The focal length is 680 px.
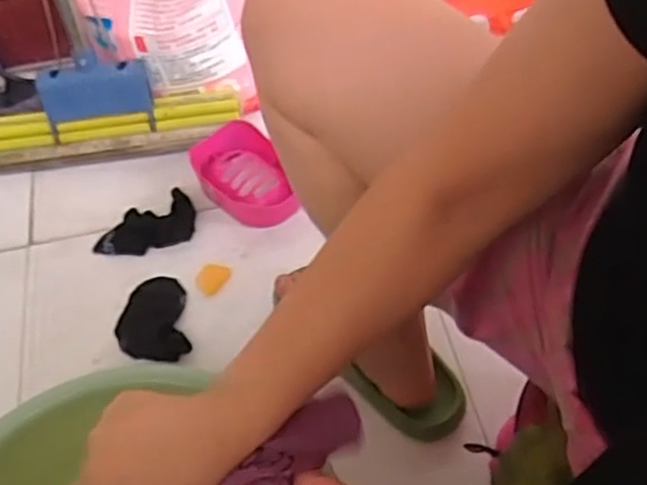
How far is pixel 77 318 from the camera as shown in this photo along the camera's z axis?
807mm

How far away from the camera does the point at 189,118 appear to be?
0.918m

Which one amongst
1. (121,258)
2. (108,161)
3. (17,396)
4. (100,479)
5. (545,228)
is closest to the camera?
(100,479)

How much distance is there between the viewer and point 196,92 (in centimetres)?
93.6

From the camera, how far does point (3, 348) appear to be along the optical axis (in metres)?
0.782

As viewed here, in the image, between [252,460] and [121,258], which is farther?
[121,258]

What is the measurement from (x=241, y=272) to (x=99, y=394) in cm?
25.5

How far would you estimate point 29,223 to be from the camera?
0.901 meters

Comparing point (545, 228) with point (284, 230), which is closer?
point (545, 228)

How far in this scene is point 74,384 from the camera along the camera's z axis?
0.624m

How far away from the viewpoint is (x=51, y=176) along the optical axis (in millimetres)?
941

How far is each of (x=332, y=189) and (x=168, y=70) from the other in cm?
45.3

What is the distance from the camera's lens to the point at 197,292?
2.702 ft

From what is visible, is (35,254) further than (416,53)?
Yes

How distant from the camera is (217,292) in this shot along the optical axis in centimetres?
82.3

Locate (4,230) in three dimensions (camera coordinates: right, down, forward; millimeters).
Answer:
(-419, -15, 896)

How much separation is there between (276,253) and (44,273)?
289 mm

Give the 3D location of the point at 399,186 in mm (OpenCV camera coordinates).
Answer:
(42, -31, 381)

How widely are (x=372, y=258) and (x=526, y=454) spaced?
264 millimetres

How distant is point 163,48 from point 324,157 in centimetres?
43.7

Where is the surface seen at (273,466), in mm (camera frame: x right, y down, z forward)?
(-30, 135, 412)

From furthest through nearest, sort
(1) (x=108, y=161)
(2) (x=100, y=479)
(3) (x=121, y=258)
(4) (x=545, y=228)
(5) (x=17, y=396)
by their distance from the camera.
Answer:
(1) (x=108, y=161) → (3) (x=121, y=258) → (5) (x=17, y=396) → (4) (x=545, y=228) → (2) (x=100, y=479)

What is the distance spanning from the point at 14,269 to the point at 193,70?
13.48 inches
